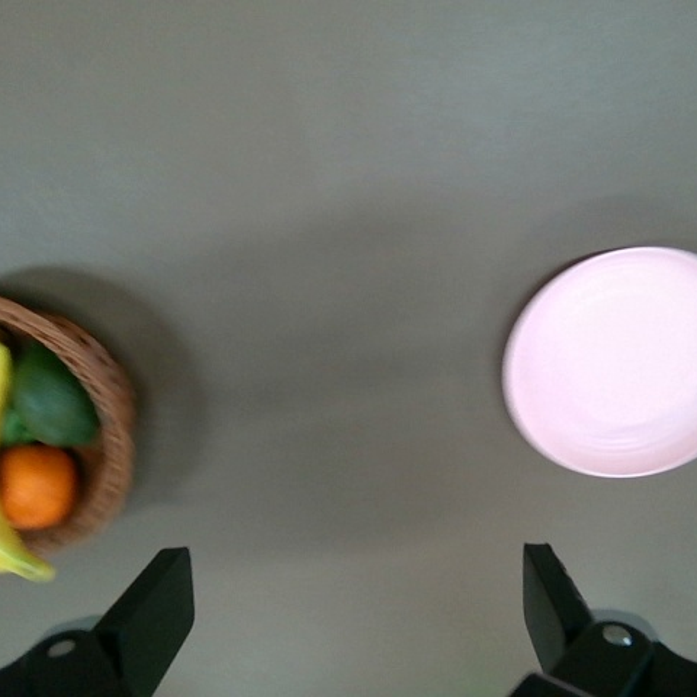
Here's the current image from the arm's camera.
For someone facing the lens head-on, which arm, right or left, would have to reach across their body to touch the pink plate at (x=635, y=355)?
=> Right
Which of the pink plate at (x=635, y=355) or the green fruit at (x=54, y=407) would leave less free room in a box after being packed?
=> The pink plate
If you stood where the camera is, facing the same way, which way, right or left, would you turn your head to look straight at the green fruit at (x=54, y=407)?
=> Left
